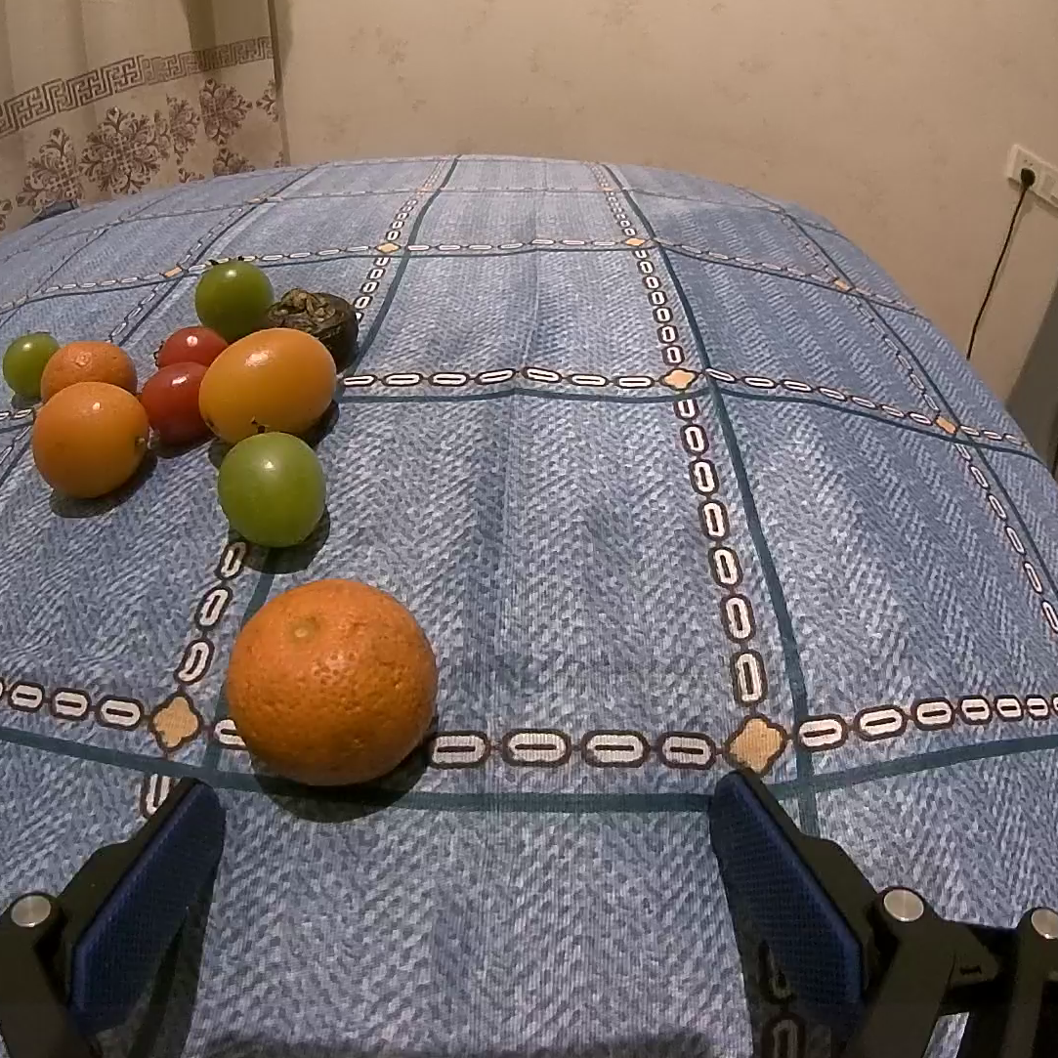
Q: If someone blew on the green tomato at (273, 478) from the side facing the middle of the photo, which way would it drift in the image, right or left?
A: left
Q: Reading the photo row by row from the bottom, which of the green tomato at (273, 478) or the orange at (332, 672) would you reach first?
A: the orange
